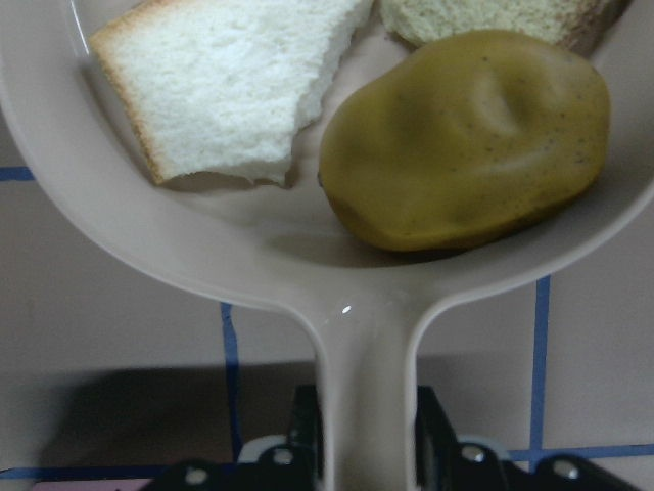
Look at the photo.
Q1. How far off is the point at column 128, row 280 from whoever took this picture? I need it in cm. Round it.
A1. 39 centimetres

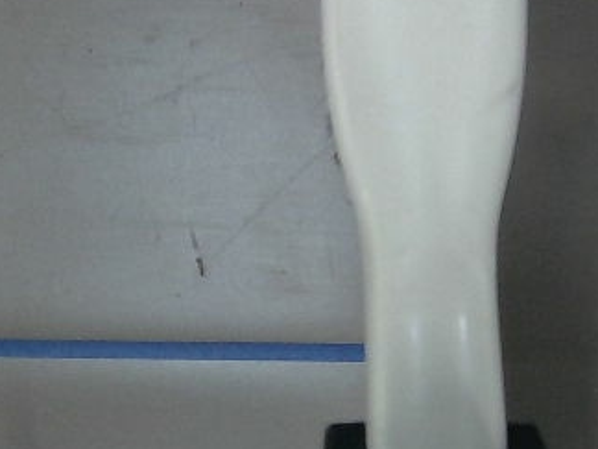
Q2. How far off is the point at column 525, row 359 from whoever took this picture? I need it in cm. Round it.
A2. 43 centimetres

